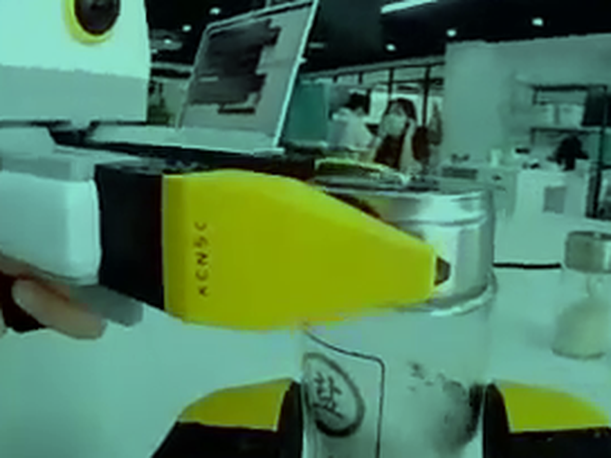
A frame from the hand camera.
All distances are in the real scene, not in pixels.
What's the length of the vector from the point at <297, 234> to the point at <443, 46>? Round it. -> 619 centimeters
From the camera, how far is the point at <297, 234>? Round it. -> 8 centimeters
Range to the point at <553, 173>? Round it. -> 340 centimeters
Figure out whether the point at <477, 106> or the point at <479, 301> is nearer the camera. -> The point at <479, 301>
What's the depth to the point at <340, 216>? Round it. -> 8 centimeters
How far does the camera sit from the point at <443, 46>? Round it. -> 554 centimeters
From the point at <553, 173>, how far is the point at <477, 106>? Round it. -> 228 centimeters
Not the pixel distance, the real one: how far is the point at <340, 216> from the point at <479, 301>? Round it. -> 4 centimeters
